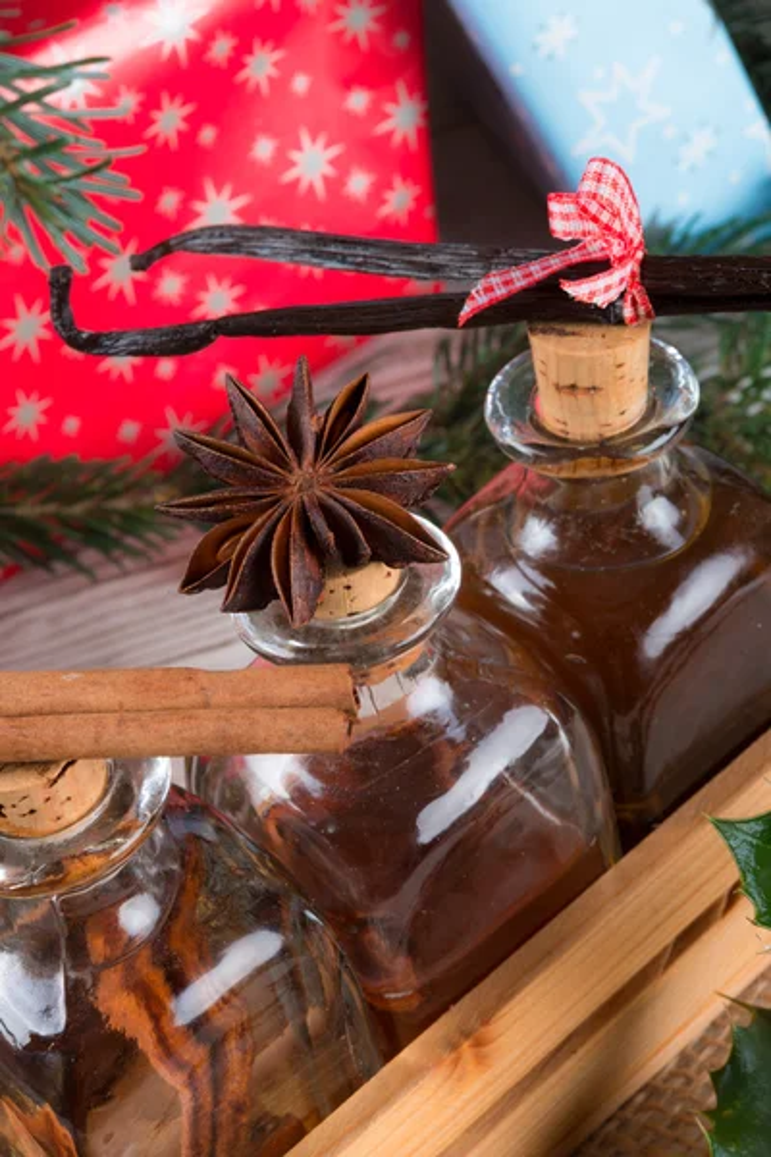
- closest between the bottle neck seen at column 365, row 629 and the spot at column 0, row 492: The bottle neck seen at column 365, row 629
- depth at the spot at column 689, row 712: 34.0 cm
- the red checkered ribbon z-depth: 31.6 cm
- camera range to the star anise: 30.0 cm
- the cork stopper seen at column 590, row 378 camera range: 31.9 cm
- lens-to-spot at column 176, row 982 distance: 29.5 cm
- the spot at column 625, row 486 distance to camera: 33.8 cm
